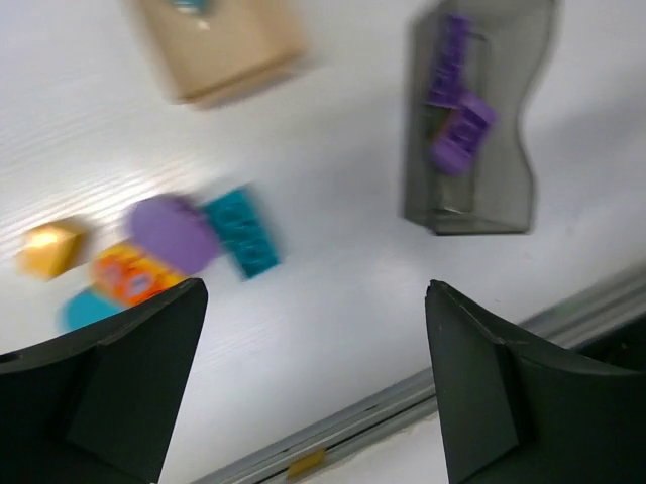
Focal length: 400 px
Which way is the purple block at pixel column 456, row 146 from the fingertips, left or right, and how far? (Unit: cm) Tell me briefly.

10.6 centimeters right, roughly.

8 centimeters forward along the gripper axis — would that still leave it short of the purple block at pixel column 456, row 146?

yes

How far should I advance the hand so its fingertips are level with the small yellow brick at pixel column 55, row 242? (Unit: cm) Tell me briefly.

Approx. 7.8 centimeters.

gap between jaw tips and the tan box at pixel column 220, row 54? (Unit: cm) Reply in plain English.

Around 21.0 centimeters to the tan box at pixel column 220, row 54.

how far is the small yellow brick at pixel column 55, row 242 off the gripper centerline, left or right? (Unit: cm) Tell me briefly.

16.7 centimeters left, roughly.

